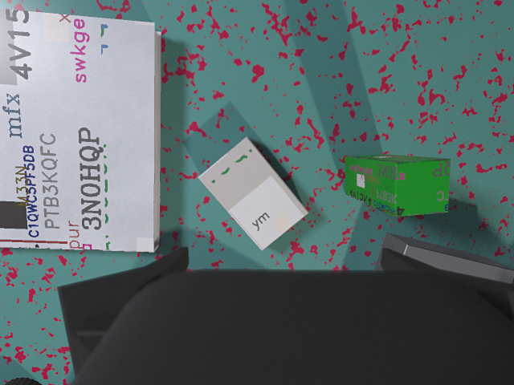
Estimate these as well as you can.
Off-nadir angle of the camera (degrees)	10°
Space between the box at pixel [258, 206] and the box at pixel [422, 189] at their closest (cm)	3.4 centimeters
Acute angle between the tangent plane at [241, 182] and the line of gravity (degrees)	90°
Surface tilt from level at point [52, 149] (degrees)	0°
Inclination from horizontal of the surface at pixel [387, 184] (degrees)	90°
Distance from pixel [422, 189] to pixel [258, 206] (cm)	10.3 centimeters
